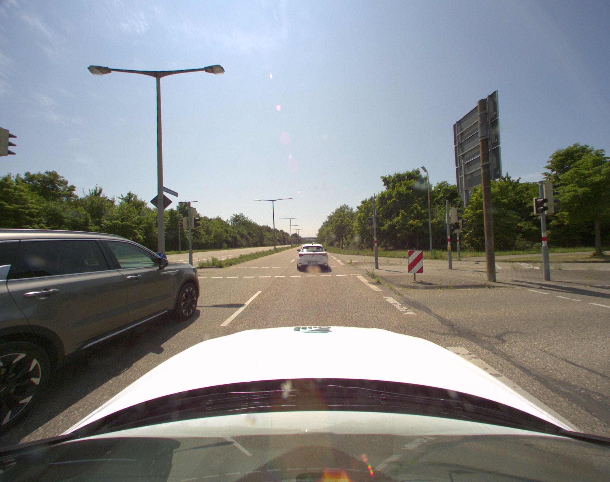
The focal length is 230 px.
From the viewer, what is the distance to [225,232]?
72.7 m

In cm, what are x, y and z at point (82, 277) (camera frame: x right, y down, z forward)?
(-264, 43, 266)

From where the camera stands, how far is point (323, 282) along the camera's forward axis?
8517 mm

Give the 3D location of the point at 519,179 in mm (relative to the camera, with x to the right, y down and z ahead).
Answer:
(26677, -7581, 29042)

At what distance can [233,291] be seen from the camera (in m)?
7.22

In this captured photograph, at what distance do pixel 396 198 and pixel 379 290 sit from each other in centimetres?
2563

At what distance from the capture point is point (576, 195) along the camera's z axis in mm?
15167

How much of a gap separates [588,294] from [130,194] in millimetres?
58494

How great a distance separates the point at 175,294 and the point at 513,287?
30.3 feet

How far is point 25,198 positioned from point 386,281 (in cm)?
3777

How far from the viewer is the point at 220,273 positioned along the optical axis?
1149 centimetres

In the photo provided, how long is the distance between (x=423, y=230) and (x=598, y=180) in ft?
47.6

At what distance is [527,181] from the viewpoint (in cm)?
3286

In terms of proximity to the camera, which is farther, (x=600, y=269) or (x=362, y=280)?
(x=600, y=269)

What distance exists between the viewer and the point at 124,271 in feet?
10.6

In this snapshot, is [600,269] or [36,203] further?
[36,203]

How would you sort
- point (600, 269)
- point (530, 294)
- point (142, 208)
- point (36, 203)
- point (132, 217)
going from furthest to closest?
point (142, 208) → point (132, 217) → point (36, 203) → point (600, 269) → point (530, 294)

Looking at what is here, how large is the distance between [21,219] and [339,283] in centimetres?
3523

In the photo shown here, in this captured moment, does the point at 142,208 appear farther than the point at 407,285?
Yes

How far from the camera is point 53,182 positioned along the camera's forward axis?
32699mm

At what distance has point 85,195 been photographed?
3432cm

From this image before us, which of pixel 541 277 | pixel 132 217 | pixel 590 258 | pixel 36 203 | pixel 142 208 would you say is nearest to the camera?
pixel 541 277

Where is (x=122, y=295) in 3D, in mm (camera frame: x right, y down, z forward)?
(-2495, 729, 3045)
